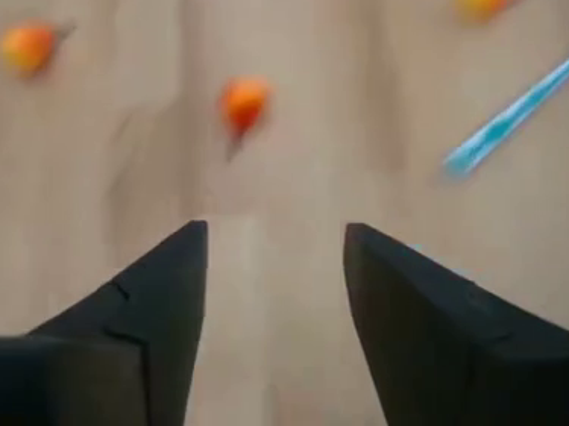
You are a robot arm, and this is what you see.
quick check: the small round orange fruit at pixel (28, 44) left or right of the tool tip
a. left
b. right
a. left
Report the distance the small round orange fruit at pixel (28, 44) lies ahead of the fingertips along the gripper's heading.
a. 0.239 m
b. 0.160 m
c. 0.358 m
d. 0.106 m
a. 0.239 m
